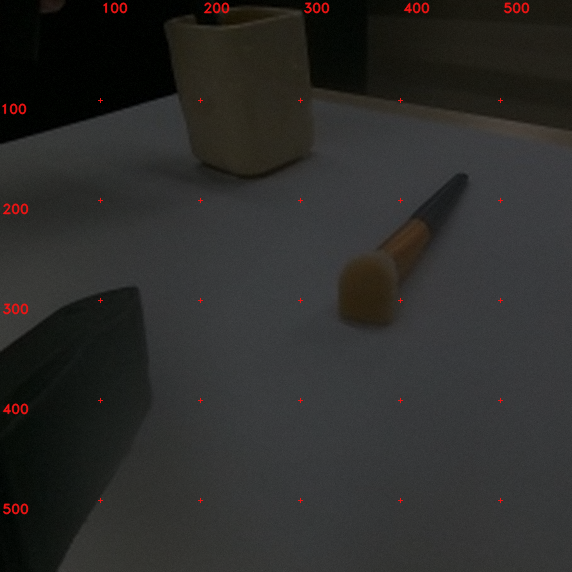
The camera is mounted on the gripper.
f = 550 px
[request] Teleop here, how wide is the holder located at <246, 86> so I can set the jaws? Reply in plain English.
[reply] Width-wise, the holder located at <246, 86> comes in at 3.6 inches.
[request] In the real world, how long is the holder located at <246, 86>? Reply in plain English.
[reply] The overall length of the holder located at <246, 86> works out to 5.4 inches.
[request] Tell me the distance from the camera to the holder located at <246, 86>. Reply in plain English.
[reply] The distance between the lens and the holder located at <246, 86> is 14.7 inches.
